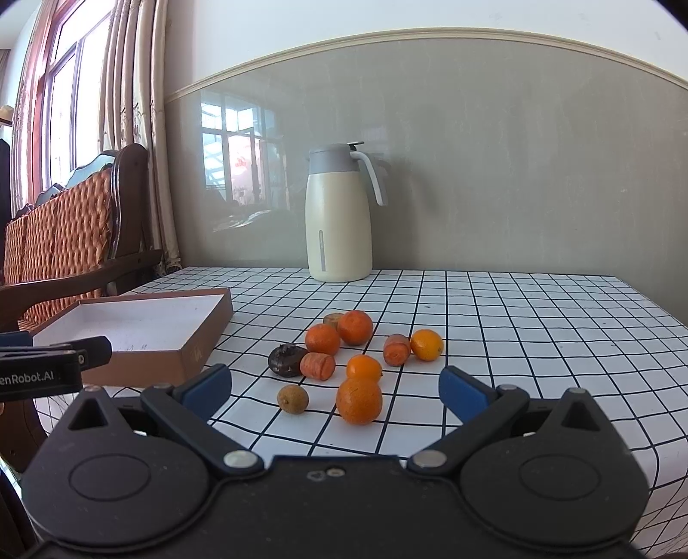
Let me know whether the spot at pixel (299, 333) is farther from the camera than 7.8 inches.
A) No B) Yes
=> B)
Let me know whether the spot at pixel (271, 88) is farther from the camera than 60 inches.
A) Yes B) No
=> B)
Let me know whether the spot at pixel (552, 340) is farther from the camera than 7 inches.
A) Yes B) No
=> A)
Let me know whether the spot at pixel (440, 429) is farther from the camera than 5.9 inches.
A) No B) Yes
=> B)
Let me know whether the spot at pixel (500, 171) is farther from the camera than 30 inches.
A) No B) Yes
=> A)
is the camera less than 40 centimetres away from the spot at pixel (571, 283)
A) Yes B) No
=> B)
